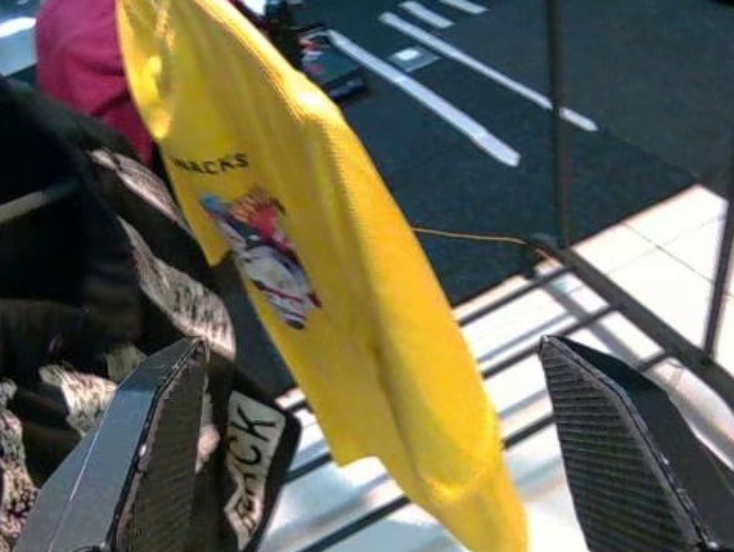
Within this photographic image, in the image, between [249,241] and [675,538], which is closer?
[675,538]

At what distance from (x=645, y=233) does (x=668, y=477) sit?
3.593 feet

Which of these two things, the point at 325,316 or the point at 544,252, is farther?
the point at 544,252

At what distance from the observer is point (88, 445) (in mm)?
81

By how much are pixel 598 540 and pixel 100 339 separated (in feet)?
1.019

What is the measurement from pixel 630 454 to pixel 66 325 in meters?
0.301

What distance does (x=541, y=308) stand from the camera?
985 mm

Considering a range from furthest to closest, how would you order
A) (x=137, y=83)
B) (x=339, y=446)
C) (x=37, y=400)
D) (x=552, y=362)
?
(x=339, y=446)
(x=137, y=83)
(x=37, y=400)
(x=552, y=362)

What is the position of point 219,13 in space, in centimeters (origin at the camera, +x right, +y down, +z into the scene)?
(-7.5, -13.4, 30.9)

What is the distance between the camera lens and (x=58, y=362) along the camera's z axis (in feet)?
1.033

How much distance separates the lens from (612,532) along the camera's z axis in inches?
3.47

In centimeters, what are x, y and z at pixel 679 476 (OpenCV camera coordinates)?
(3.8, 2.4, 7.7)

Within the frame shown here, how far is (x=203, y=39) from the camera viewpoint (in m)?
0.338

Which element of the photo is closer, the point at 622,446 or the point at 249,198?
the point at 622,446

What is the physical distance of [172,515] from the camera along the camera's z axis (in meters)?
0.083

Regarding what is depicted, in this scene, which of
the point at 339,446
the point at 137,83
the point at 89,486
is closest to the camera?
the point at 89,486

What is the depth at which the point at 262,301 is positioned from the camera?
0.532m

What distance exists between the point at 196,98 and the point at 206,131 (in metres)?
0.024

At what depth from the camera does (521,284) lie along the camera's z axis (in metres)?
1.046

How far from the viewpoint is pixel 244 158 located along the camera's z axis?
1.333ft

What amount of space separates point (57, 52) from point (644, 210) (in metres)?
1.139

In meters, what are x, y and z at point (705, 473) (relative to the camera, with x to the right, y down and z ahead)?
(0.041, 0.024, 0.077)

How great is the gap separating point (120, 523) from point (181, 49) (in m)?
0.345
